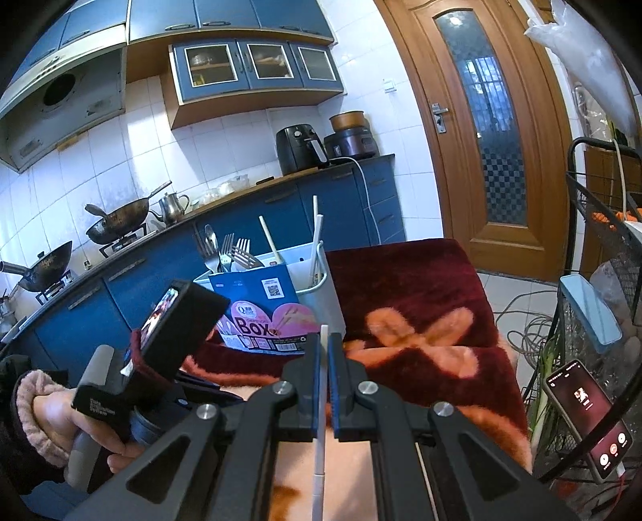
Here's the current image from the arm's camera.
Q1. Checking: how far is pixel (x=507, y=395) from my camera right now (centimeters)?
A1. 15.2

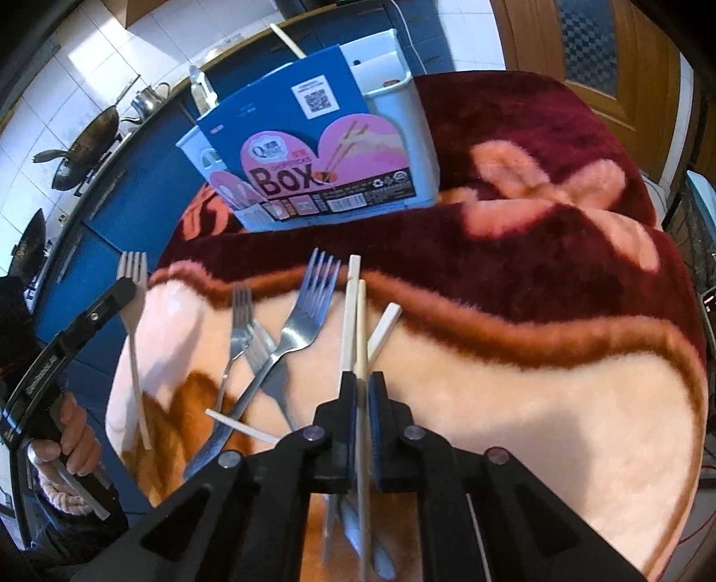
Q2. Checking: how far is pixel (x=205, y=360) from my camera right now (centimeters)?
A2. 19.3

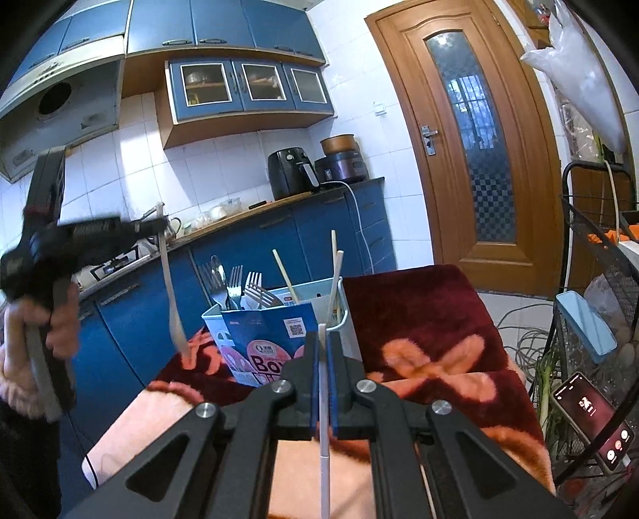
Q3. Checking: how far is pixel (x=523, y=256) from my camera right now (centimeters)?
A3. 103.5

